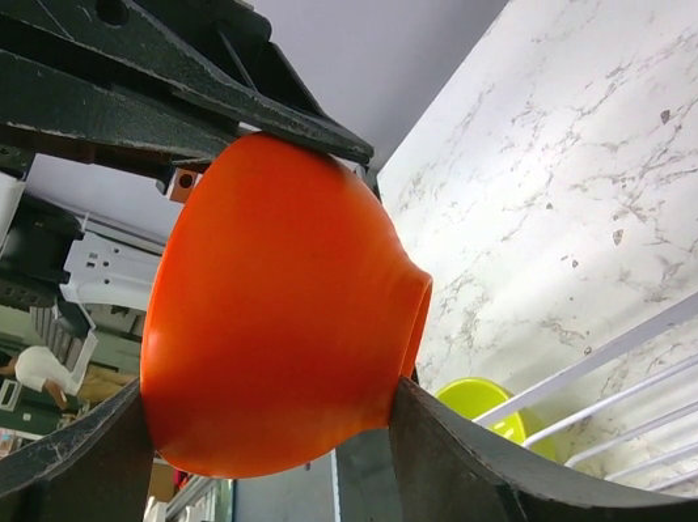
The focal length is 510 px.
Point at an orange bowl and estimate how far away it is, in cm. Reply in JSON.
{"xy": [287, 313], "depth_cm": 12.2}
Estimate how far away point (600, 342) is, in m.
0.338
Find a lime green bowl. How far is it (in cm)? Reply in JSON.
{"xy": [473, 395], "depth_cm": 36.2}
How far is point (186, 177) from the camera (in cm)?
21.1
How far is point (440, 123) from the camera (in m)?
0.604
